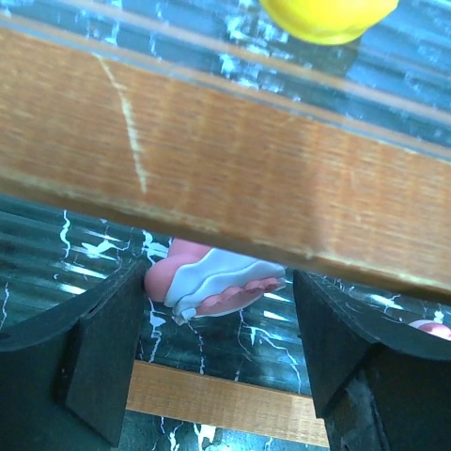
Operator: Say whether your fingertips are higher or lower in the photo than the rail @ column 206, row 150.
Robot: lower
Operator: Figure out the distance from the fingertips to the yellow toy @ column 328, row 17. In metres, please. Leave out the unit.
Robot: 0.107
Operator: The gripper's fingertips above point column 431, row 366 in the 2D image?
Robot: yes
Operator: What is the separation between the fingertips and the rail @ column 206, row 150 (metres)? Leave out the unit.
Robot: 0.106
